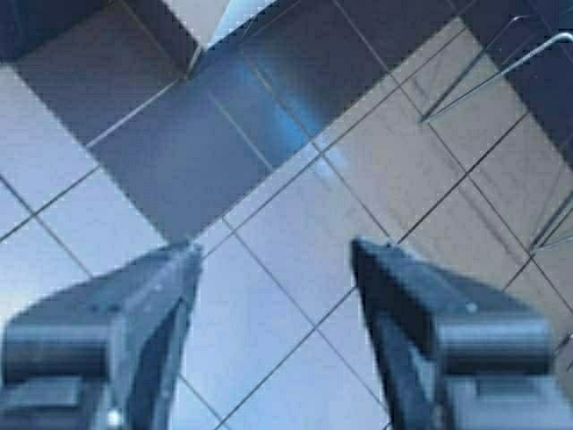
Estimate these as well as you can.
Looking at the tiled floor seen at (x=286, y=313) and point (x=525, y=18), what sits nearer the lens is the tiled floor seen at (x=286, y=313).
The estimated depth of point (x=214, y=407) from the camera is 1.3 m.
Measured from the camera, point (x=321, y=61) is 1.4 m away.
From the lens, point (x=332, y=26) is about 1.4 m away.
Point (x=192, y=360) sits 1.3 m from the camera.
From the tiled floor seen at (x=286, y=313) to point (x=321, y=61) it is 0.6 m.
Point (x=274, y=253) is at a depth of 1.3 m.
